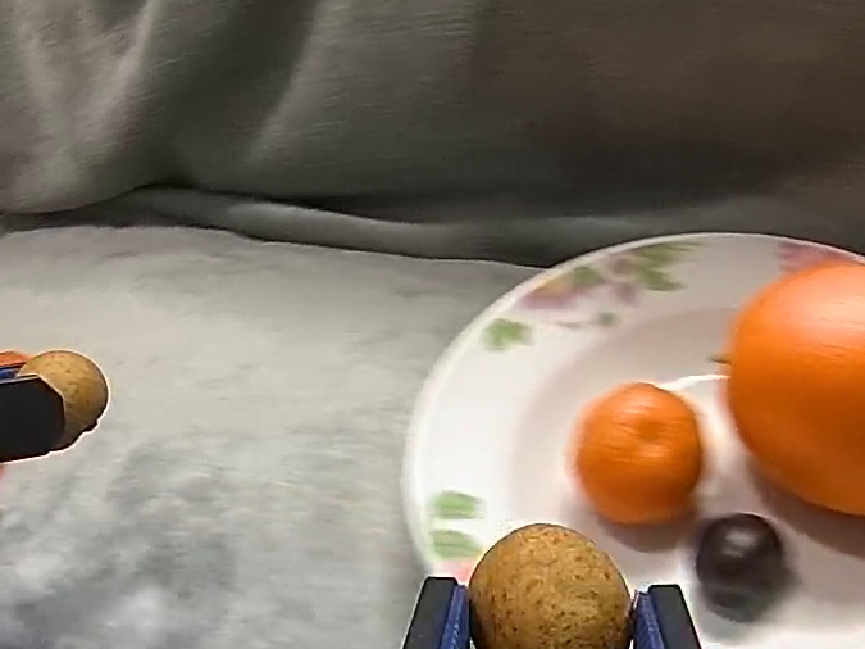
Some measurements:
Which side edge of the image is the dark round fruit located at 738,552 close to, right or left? Right.
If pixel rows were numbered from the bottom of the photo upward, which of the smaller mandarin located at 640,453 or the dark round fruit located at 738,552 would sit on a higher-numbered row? The smaller mandarin.
